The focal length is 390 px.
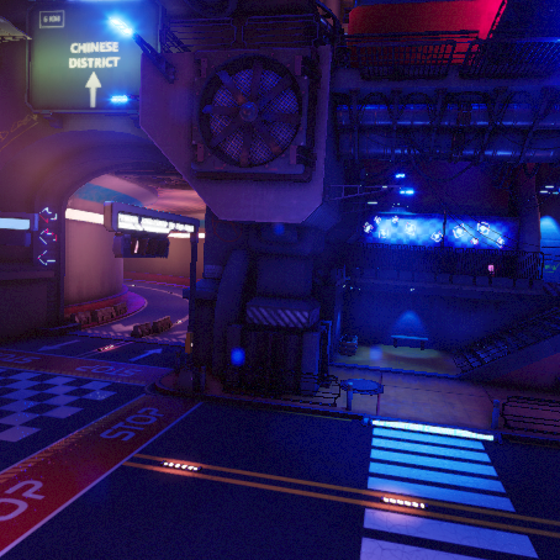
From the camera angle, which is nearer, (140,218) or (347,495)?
(347,495)

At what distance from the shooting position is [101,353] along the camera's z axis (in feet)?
76.7

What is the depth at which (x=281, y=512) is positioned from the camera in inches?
376

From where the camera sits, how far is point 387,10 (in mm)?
32440

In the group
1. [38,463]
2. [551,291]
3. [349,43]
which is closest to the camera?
[38,463]

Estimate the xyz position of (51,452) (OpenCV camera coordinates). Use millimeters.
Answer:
(-6623, 5059, 12347)

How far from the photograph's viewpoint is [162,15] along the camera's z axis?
20.2 metres

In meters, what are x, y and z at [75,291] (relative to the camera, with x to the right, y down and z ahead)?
(-15.37, 0.91, 32.04)

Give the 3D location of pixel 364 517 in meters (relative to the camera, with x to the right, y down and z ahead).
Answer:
(2.08, 5.73, 9.33)

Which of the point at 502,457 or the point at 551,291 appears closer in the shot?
the point at 502,457

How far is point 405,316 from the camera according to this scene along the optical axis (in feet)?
86.7

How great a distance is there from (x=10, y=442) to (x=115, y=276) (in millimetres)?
27487

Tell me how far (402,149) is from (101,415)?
15.4 metres

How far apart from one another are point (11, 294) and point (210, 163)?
18.5 metres

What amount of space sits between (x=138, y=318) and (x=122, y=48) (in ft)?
67.7

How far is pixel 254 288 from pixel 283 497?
11.3 m

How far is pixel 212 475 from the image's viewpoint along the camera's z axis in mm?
11130

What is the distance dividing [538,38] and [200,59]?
1064 cm

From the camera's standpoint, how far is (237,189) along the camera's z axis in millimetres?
14934

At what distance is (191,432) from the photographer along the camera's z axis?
13735mm

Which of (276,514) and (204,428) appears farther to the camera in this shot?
(204,428)

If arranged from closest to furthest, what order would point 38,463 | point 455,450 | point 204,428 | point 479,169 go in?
point 38,463 → point 455,450 → point 204,428 → point 479,169

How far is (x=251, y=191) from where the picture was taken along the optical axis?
1479 centimetres
